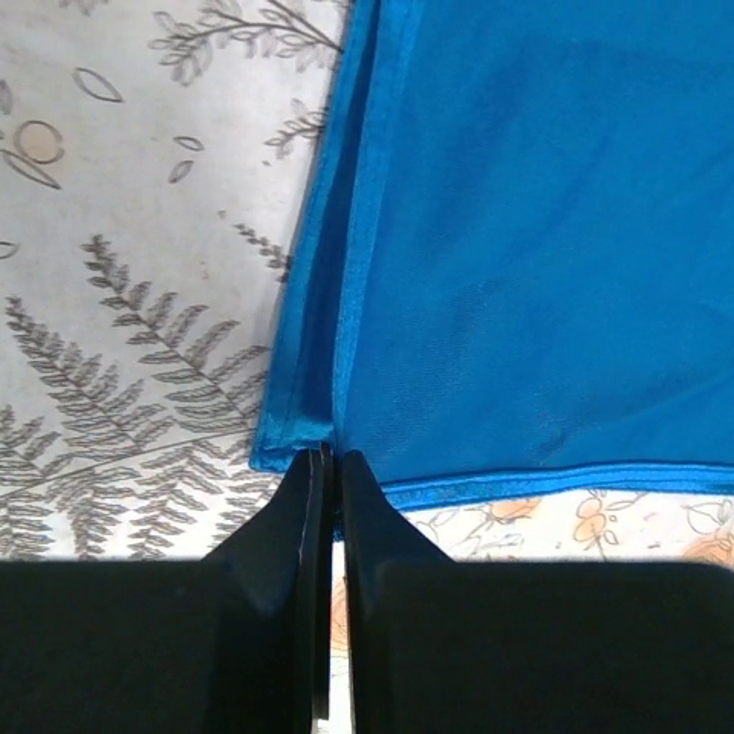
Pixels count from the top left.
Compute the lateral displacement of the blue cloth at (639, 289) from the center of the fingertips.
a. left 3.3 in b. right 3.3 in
b. right 3.3 in
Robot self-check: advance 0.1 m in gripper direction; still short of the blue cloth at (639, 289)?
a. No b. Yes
a. No
